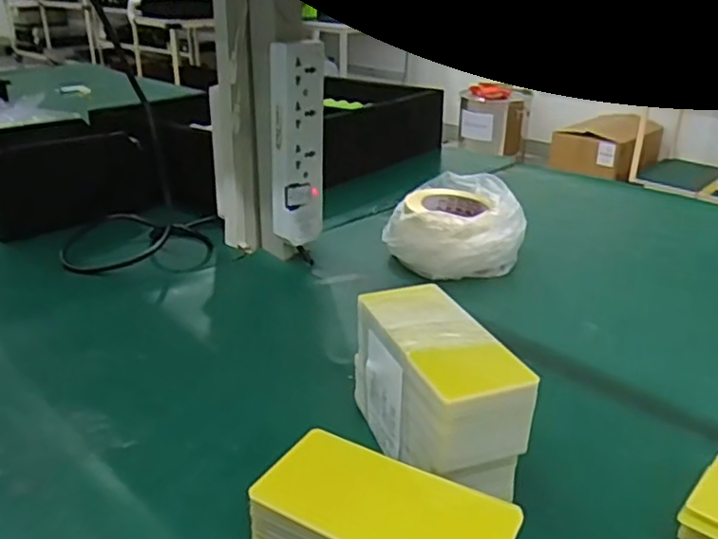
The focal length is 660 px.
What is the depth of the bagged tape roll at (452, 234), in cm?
82.5
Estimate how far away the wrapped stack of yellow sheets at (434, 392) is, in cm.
47.5
